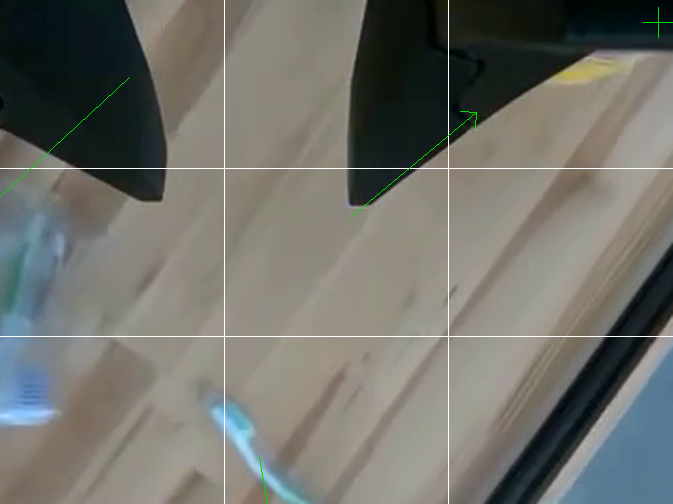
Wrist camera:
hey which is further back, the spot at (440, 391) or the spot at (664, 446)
The spot at (664, 446)
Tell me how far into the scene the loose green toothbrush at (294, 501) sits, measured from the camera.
15.9 inches
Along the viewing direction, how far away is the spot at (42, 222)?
13.8 inches
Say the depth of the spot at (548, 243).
16.8 inches
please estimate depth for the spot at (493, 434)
16.9 inches
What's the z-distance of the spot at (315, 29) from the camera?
16.0 inches
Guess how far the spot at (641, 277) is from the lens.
17.1 inches
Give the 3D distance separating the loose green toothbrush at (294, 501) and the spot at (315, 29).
12.3 inches
